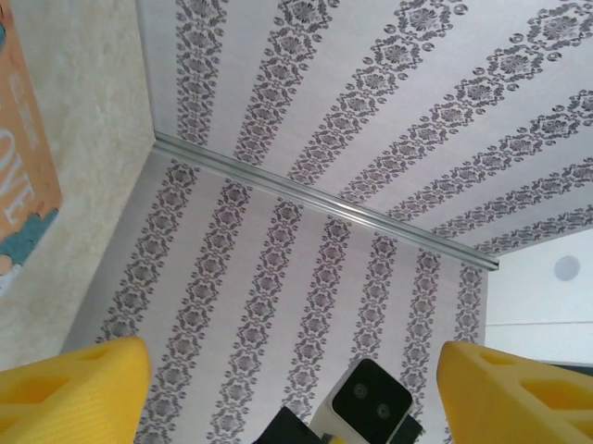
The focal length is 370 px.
**Question:** find the forward offset of the orange printed cardboard box at (x=30, y=187) from the fingertips along the tool axis
In inches, please. Roughly is fine. Tell me briefly.
**Answer:** Something like 5 inches.

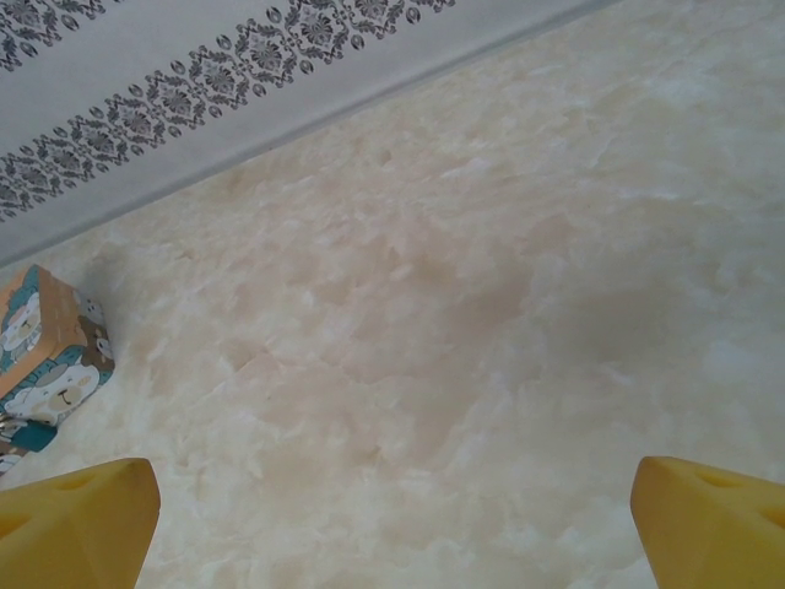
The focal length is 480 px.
**Question:** find the forward offset of the box at (x=55, y=358) from the fingertips along the tool axis
In inches, please. Roughly is fine. Tell me briefly.
**Answer:** Something like 11 inches.

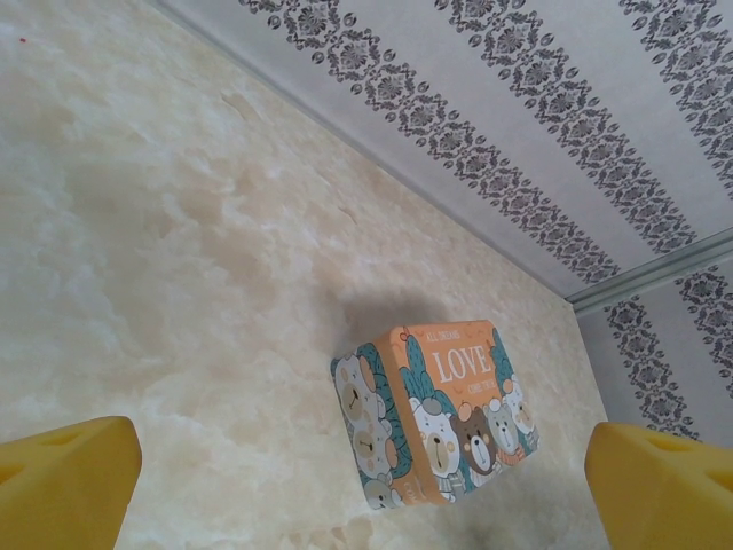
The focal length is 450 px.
**Question:** find the forward offset of the orange box at (x=431, y=395) from the fingertips along the tool axis
In inches, please. Roughly is fine. Tell me briefly.
**Answer:** Something like 8 inches.

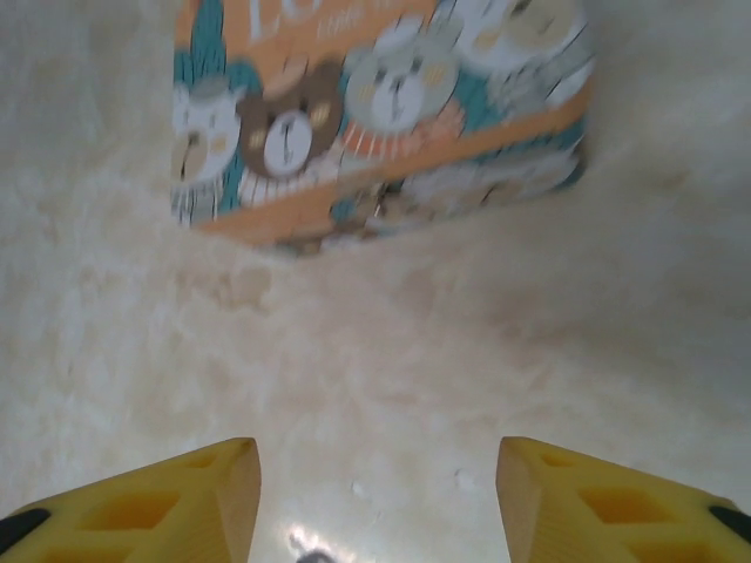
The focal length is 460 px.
**Question:** find the forward offset of the orange LOVE box at (x=337, y=122) from the fingertips along the tool axis
In inches, please. Roughly is fine. Tell me briefly.
**Answer:** Something like 5 inches.

